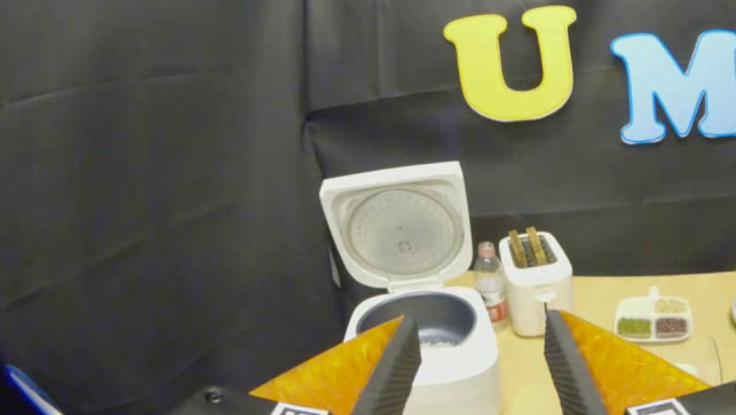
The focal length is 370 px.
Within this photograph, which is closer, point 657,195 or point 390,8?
point 657,195

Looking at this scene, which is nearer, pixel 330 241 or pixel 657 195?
pixel 657 195

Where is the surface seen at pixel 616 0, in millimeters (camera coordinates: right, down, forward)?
(580, -582, 606)

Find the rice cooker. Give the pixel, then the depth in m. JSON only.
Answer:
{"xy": [432, 351], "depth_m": 0.495}

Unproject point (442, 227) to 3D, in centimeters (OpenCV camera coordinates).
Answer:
(13.7, 4.3, 67.2)

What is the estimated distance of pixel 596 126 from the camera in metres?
0.770

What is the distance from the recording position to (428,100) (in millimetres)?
1008

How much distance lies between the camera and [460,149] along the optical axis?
1.003 m

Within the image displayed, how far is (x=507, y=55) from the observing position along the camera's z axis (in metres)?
0.844

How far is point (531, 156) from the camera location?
2.951 ft

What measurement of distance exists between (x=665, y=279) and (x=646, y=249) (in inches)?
5.61

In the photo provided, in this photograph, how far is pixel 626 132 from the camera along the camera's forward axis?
0.728 m

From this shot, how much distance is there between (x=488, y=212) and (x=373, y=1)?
0.853m

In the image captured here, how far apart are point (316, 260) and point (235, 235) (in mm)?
331

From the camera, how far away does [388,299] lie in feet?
2.340

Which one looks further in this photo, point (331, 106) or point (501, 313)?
point (331, 106)

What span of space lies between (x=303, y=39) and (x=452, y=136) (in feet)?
2.302

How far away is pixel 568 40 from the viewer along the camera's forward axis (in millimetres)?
727
